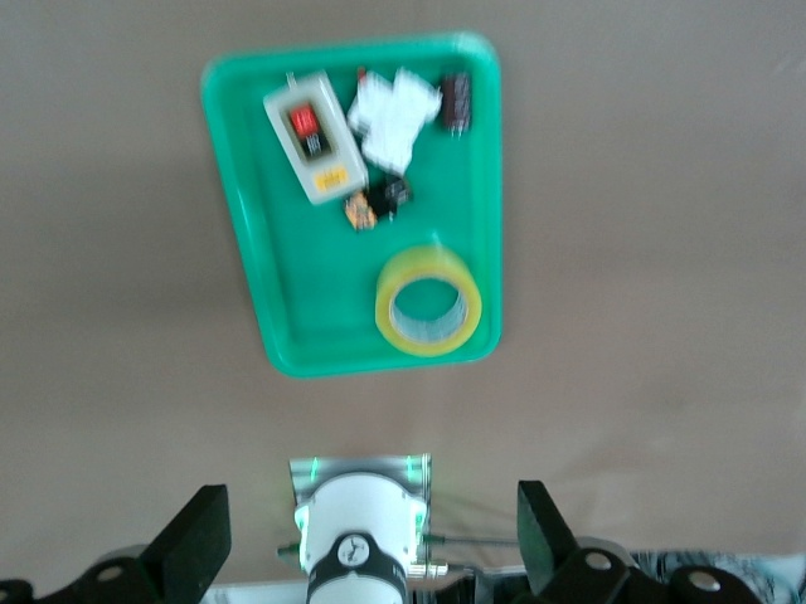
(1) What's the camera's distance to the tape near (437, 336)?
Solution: 0.541 meters.
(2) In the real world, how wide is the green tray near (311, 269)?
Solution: 0.264 meters.
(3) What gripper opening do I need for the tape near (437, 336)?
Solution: 0.107 meters.
